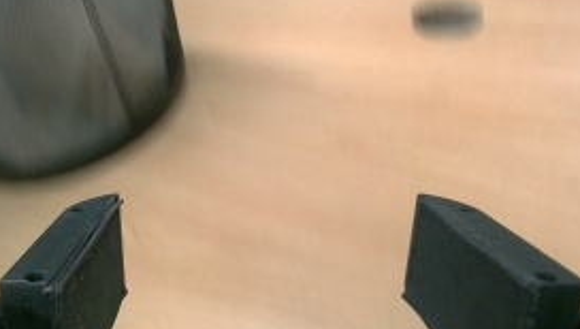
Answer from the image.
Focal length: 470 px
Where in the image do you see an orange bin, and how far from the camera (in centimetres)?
Not visible.

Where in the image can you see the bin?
(22, 56)

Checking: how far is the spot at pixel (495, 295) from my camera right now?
7.8 cm.

